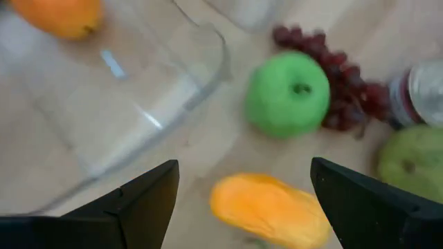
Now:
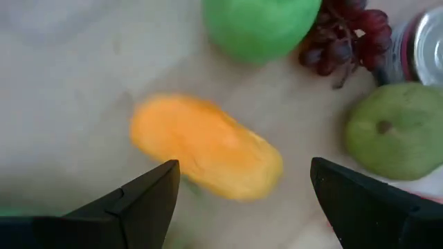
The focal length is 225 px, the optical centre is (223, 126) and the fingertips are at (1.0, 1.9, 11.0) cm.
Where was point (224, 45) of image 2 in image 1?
[264, 131]
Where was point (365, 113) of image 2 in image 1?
[389, 157]
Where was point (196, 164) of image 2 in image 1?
[266, 225]
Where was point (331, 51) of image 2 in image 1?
[346, 114]
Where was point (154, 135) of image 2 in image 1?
[228, 207]
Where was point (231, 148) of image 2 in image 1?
[288, 207]
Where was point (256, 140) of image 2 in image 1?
[306, 198]
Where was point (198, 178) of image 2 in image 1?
[272, 236]
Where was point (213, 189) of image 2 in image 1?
[284, 243]
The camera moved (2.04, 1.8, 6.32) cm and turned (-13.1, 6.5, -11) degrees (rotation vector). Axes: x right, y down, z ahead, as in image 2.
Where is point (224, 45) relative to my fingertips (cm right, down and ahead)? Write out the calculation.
In image 1: (264, 131)
Lens distortion: small
With the camera's turn undone = (264, 131) rotated by (13.1, -6.5, 11) degrees = (242, 85)
Shift in y = 85 - 45 = 40 px
Pixels from centre = 85 - 126 = -41 px
Depth = (focal length · move down - pixels from centre · move ahead) / shift = (225 · 1.8 - (-41) · 6.32) / 40 = (405 - (-259.12)) / 40 = 664.12 / 40 = 16.6 cm
Right of the camera = (x - centre x) · depth / focal length = (224 - 223) · 16.6 / 225 = 0.1 cm
Down from the camera = (y - centre y) · depth / focal length = (45 - 126) · 16.6 / 225 = -6.0 cm
From the fingertips = (right, down, depth) - fingertips = (0.1, -6.0, 16.6) - (1.0, 1.9, 11.0) = (-0.9, -7.9, 5.6) cm
Is that point where the fingertips would close? no
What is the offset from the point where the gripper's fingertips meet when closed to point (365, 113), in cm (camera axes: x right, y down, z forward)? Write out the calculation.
In image 1: (389, 157)
Lens distortion: small
With the camera's turn undone = (389, 157) rotated by (13.1, -6.5, 11) degrees = (347, 131)
Shift in x = 347 - 365 = -18 px
Pixels from centre = 347 - 223 = 124 px
Depth = (focal length · move right - pixels from centre · move ahead) / shift = (225 · 2.04 - 124 · 6.32) / (-18) = (459 - 783.68) / (-18) = -324.68 / (-18) = 18.0 cm
Right of the camera ≈ 11.5 cm
Down from the camera ≈ -1.1 cm
From the fingertips = (right, down, depth) - fingertips = (11.5, -1.1, 18.0) - (1.0, 1.9, 11.0) = (10.5, -3.0, 7.0) cm
Is that point where the fingertips would close? no
